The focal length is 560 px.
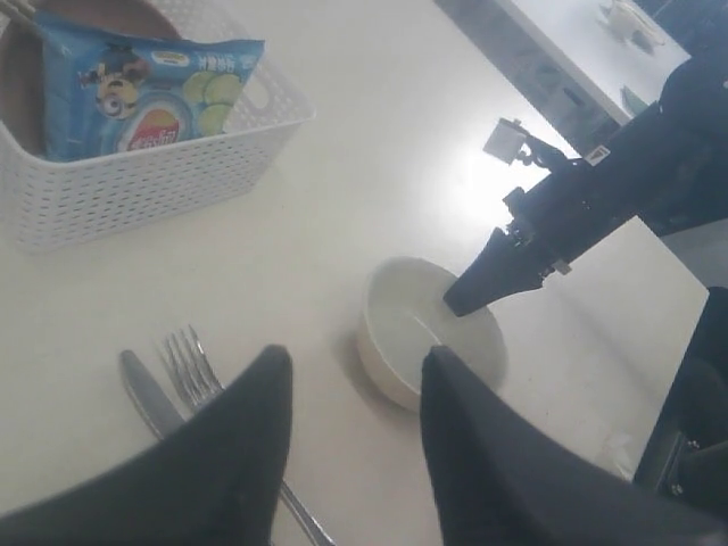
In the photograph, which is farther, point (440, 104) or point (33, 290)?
point (440, 104)

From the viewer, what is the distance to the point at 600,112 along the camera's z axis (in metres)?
1.33

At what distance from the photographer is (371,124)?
0.67 meters

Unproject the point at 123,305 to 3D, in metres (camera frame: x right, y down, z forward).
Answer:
(-0.156, 0.037, 0.366)

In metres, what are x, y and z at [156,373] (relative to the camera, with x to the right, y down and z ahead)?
(-0.128, 0.078, 0.349)

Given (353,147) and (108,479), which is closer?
(108,479)

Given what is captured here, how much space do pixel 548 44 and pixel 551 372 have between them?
103.0 cm

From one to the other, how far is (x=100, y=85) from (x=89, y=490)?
0.909 feet

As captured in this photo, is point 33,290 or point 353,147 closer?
point 33,290

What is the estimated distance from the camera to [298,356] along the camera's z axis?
40.9cm

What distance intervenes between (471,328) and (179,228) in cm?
24.4

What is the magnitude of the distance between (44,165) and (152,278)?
0.408 ft

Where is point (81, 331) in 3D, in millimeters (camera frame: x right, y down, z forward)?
(-171, 51, 343)

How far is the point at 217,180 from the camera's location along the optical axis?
1.342ft

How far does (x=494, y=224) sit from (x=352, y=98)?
230mm

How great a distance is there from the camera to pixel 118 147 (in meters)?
0.32

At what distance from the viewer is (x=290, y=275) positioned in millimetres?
454

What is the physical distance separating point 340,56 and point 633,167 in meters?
0.46

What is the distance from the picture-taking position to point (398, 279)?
17.94 inches

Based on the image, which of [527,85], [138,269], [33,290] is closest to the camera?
[33,290]

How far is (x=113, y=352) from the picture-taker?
34.5 cm

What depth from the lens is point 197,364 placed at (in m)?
0.36

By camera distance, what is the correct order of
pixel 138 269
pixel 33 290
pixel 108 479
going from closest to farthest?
pixel 108 479, pixel 33 290, pixel 138 269
